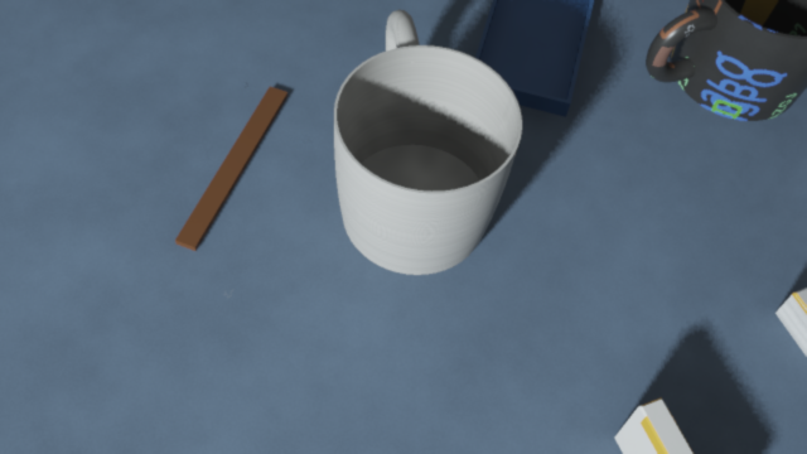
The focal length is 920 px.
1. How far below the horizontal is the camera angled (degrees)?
58
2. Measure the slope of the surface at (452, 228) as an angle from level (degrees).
87
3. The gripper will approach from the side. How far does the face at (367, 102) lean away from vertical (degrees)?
2
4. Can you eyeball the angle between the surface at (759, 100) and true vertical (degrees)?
4
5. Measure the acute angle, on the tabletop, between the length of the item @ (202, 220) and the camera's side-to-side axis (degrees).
69
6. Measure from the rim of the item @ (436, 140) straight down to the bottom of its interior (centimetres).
6.1
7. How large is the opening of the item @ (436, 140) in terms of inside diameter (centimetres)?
7.1
